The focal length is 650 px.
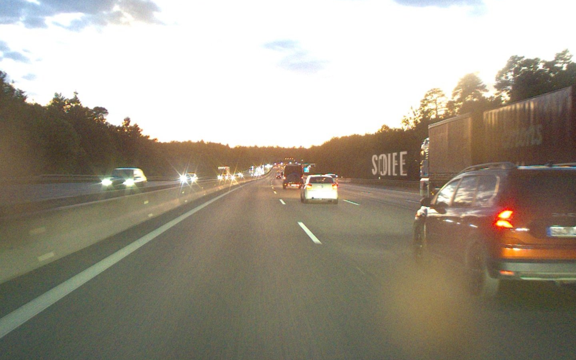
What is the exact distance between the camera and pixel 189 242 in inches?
574

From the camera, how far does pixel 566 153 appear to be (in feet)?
62.5

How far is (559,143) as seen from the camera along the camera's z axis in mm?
19428

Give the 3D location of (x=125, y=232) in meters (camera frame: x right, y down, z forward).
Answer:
(-4.21, 1.29, 16.58)

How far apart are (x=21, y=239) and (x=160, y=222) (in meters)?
10.3

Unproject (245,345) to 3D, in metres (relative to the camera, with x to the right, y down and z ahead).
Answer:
(-0.40, 1.45, 5.97)

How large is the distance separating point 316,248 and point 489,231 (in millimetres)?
6006

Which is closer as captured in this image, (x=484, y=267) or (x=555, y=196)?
(x=555, y=196)

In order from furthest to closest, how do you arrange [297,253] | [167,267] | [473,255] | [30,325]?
[297,253] → [167,267] → [473,255] → [30,325]

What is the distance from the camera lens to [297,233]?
17.2m

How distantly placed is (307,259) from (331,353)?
617 centimetres

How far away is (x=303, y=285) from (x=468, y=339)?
3.23m

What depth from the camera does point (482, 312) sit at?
757 centimetres

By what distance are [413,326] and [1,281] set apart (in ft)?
17.7

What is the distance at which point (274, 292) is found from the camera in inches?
336

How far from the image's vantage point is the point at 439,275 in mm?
10176

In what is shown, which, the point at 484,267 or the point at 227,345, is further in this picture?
the point at 484,267

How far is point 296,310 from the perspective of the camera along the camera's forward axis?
745cm

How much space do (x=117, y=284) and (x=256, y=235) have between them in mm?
7702

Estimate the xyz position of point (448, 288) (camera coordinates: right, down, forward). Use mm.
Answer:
(2200, 1418, 8956)

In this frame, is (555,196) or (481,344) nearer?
(481,344)

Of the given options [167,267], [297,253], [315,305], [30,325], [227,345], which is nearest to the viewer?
[227,345]

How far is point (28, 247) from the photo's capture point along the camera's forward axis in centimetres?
998
